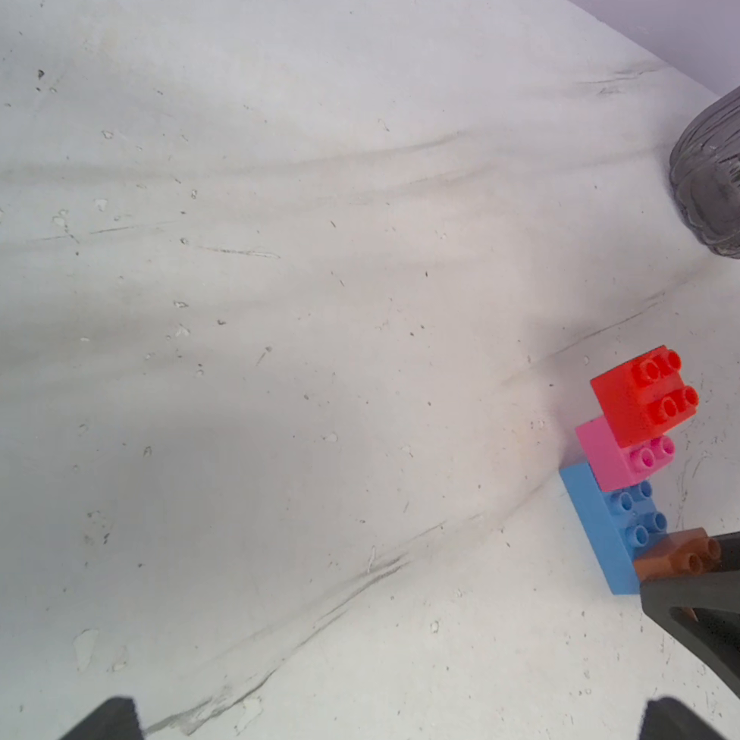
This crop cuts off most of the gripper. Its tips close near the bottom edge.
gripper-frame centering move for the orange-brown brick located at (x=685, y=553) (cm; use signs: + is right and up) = 12.9, -5.8
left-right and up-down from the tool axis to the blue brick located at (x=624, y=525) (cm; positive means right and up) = 10.7, -5.5
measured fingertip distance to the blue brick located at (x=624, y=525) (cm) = 18.1
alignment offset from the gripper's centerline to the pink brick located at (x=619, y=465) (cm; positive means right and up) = 9.8, -2.4
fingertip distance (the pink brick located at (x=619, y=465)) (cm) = 16.8
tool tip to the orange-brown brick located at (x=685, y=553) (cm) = 18.5
